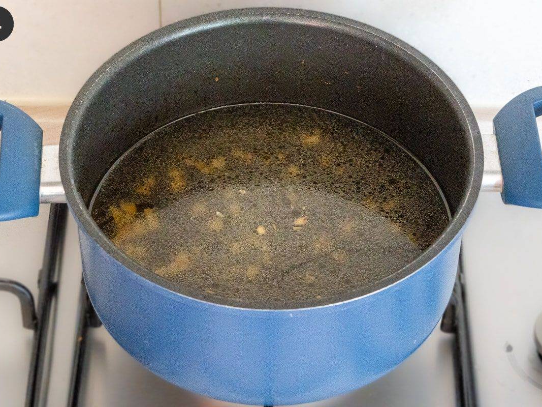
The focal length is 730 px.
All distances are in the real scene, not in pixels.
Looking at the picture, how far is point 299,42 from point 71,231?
0.34 meters

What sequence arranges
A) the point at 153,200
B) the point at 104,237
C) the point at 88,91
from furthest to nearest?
the point at 153,200 → the point at 88,91 → the point at 104,237

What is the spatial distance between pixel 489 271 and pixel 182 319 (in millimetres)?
436

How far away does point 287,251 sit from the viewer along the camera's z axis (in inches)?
28.3

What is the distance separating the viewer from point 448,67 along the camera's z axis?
35.3 inches

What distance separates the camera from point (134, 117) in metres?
0.77

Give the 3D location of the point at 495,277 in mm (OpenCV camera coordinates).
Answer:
(255, 84, 833)

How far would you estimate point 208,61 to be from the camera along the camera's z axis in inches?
30.4

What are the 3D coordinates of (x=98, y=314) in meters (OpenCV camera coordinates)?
(-0.15, 0.10, 0.65)

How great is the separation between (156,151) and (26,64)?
0.21 metres

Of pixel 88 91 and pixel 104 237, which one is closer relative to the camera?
pixel 104 237

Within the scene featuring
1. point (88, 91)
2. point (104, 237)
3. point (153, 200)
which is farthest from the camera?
point (153, 200)

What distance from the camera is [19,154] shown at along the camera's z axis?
0.62 metres

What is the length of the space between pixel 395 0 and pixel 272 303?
18.2 inches

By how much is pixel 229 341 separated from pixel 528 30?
1.82ft

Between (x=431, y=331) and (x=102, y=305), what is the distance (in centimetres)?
29

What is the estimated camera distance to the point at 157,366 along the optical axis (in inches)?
24.1

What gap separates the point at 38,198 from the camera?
2.03 ft

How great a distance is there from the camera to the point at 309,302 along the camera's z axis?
0.50 meters

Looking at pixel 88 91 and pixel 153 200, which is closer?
pixel 88 91

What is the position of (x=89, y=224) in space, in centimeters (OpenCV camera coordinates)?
(-13, 2, 54)

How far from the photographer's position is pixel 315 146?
824 mm

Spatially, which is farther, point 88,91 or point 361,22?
point 361,22
